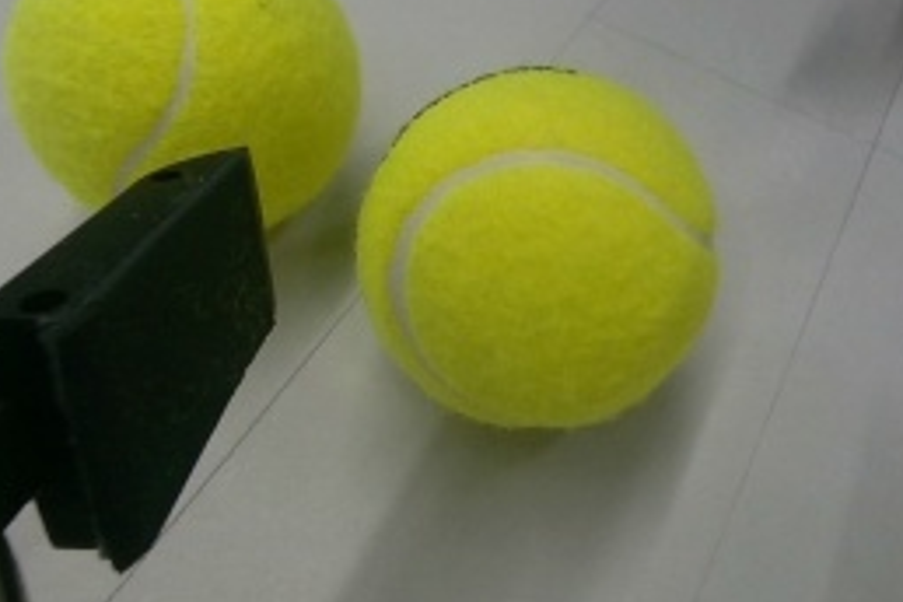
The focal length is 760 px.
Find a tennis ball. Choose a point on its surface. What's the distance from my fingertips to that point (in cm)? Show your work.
Where the fingertips would meet: at (582, 219), depth ≈ 10.8 cm
Tennis ball: at (540, 271), depth ≈ 11.4 cm
Ahead = object depth − fingertip depth = 11.4 − 10.8 = 0.6 cm
Right of the fingertips ≈ -0.6 cm
Down from the fingertips ≈ 0.7 cm
Total distance = √(ahead² + right² + down²) = √(0.6² + (-0.6)² + 0.7²) = 1.1 cm
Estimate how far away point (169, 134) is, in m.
0.130
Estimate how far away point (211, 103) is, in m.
0.131
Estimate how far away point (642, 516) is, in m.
0.151
